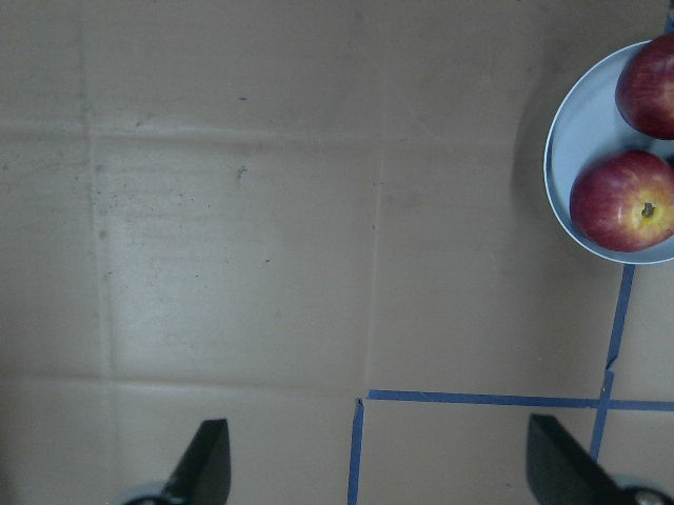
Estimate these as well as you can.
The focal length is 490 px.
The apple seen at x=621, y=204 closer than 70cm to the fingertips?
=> yes
